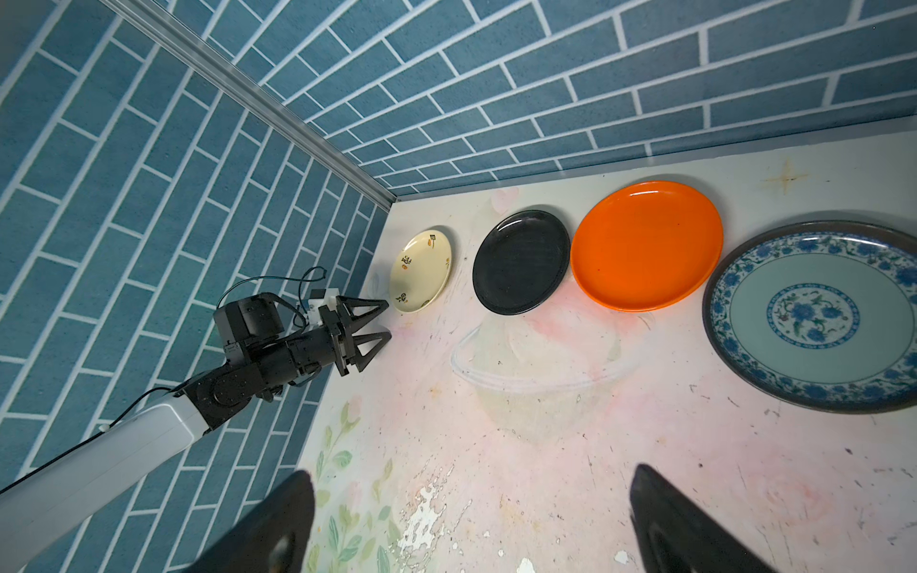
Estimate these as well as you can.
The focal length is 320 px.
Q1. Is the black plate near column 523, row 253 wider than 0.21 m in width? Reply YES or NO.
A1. NO

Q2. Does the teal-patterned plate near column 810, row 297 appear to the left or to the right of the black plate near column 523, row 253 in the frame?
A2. right

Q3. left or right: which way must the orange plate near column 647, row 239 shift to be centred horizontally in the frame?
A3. left

